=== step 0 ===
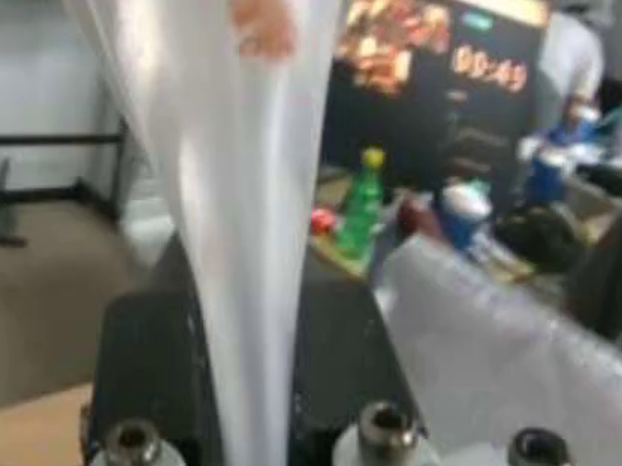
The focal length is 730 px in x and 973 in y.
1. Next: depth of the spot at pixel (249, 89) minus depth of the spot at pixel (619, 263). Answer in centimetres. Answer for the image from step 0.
-117.7
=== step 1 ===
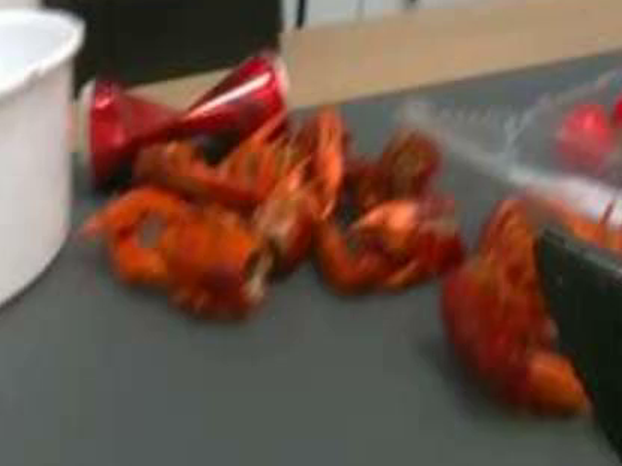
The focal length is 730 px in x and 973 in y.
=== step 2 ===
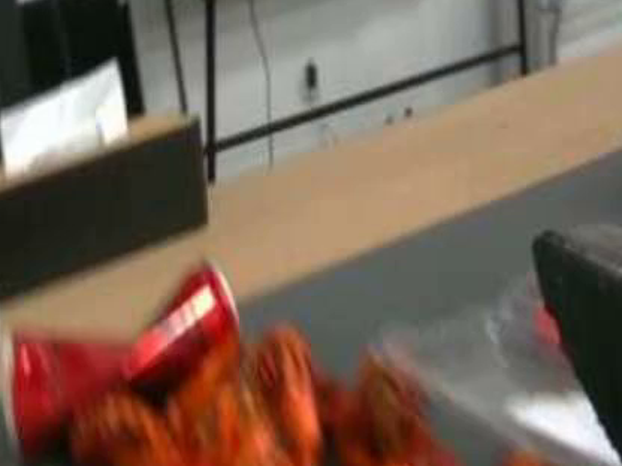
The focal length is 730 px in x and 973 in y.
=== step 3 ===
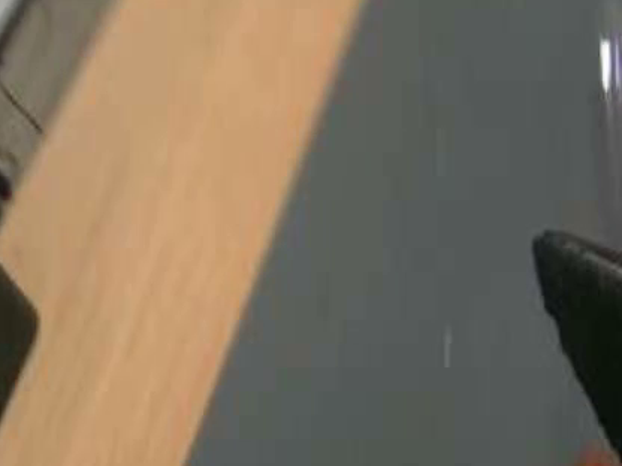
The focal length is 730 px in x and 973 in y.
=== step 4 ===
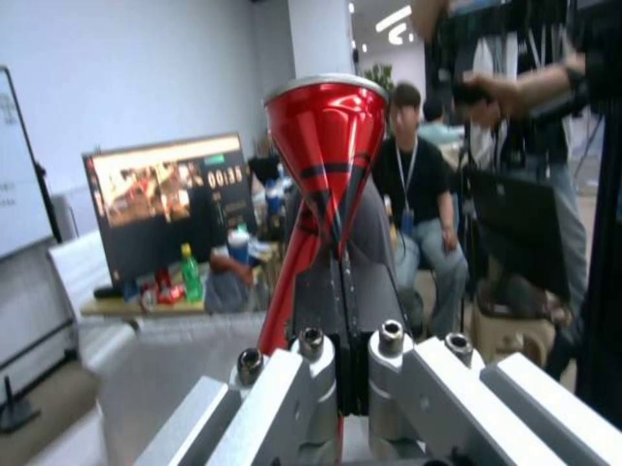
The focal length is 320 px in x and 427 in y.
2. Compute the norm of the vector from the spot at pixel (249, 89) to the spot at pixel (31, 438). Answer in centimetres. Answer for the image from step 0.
66.5
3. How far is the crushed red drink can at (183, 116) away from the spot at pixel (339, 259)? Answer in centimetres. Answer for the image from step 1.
14.5
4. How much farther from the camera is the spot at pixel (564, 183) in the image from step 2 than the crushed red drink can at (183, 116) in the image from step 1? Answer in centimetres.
17.3
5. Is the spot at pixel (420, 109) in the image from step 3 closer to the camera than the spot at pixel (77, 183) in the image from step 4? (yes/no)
yes
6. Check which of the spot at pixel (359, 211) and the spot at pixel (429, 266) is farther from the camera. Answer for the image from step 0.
spot at pixel (359, 211)
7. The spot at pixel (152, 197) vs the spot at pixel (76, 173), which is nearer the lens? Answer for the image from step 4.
spot at pixel (152, 197)
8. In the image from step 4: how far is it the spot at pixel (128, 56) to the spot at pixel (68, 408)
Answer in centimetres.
225.2
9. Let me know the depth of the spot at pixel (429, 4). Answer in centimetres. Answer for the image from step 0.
147.9
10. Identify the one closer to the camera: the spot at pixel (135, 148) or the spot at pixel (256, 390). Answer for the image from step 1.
spot at pixel (256, 390)
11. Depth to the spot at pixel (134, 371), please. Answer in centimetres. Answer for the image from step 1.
29.8
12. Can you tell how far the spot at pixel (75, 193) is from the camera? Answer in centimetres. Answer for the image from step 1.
45.1
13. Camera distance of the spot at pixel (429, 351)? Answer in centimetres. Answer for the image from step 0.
47.3
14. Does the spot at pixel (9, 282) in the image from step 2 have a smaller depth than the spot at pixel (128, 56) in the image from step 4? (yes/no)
yes
